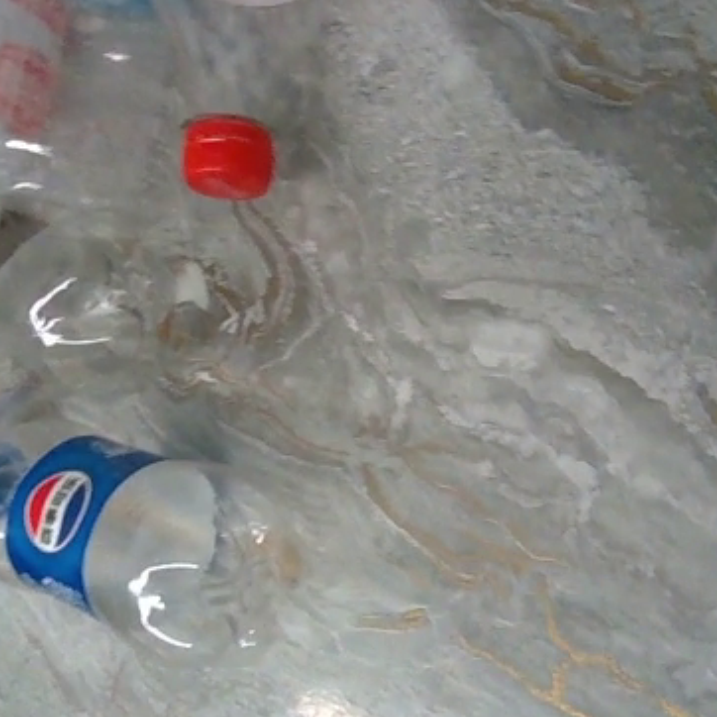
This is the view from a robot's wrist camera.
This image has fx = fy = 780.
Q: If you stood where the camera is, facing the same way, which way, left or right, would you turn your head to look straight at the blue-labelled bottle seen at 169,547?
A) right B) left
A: B) left
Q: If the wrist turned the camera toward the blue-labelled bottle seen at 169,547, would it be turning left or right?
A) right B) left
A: B) left
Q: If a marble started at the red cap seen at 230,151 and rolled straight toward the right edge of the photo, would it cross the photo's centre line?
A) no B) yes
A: B) yes
